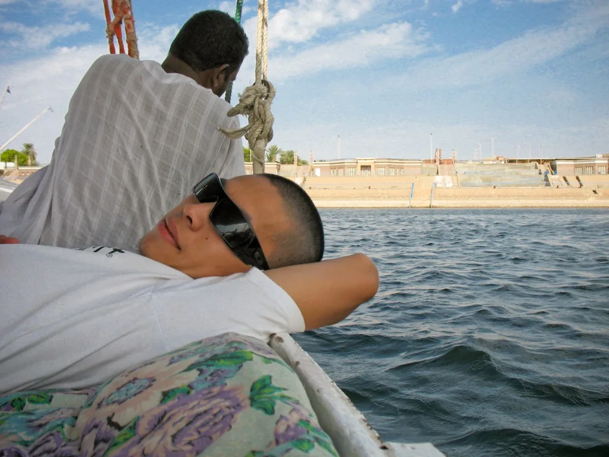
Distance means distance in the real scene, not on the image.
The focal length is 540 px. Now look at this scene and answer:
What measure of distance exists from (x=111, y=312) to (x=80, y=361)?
118 millimetres

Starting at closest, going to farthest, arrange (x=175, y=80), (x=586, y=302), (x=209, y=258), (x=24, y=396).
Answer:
(x=24, y=396), (x=209, y=258), (x=175, y=80), (x=586, y=302)

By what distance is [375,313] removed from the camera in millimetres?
4559

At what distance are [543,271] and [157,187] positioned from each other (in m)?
6.29

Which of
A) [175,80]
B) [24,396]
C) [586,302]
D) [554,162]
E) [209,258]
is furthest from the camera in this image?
[554,162]

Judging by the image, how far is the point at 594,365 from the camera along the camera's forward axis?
3072mm

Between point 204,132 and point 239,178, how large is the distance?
0.61m

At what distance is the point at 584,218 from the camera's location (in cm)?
2356

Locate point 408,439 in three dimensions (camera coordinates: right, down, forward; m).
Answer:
(0.41, 0.84, 2.16)

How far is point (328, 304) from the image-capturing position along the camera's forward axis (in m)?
1.29

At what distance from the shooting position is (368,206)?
38562mm

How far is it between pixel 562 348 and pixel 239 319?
9.58 feet

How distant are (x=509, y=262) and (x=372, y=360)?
17.9 ft

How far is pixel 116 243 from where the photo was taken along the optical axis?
193cm

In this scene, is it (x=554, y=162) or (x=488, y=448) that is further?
(x=554, y=162)

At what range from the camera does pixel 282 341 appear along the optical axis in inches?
54.6

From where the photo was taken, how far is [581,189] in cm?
3581

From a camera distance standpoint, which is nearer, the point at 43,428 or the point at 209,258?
the point at 43,428

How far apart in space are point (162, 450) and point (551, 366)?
113 inches

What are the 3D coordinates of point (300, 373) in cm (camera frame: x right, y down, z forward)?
(-1, 33, 124)

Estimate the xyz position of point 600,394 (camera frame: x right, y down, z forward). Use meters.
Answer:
(1.44, 0.81, 2.63)

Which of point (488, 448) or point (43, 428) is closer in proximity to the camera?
point (43, 428)

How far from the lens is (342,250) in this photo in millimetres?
10461
